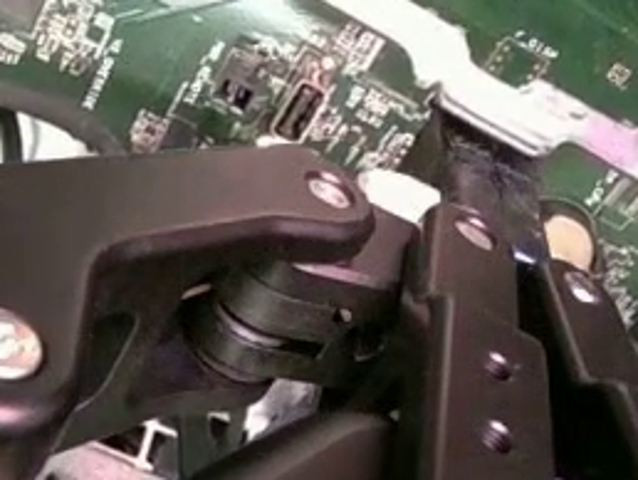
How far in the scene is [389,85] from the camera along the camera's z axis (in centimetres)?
20.1

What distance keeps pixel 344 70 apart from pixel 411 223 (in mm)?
76

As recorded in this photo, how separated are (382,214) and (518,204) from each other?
2.9cm

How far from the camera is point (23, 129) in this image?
228 mm

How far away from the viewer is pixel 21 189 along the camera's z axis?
9.0cm

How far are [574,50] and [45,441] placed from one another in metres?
0.15

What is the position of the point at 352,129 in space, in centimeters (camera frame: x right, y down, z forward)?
(0.7, -2.3, 20.7)

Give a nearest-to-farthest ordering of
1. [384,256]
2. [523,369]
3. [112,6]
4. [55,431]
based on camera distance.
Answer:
[55,431]
[523,369]
[384,256]
[112,6]

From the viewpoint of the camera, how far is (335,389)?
0.12 m

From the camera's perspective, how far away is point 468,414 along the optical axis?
0.275ft

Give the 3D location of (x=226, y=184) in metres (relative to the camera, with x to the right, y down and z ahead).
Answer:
(-0.010, -0.006, 0.107)

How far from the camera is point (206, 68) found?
202 millimetres

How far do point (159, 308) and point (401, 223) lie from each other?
0.04 m

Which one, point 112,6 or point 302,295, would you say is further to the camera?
point 112,6

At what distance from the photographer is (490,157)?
0.16 meters

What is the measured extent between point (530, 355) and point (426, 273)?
0.02m

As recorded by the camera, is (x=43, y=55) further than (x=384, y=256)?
Yes

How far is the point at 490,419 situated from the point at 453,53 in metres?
0.12

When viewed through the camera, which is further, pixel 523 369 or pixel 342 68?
pixel 342 68

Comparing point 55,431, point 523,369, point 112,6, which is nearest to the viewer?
point 55,431

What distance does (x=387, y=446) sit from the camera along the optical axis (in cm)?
8.6

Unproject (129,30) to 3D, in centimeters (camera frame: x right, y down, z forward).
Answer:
(-3.7, -4.2, 19.9)

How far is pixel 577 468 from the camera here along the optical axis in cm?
10.0
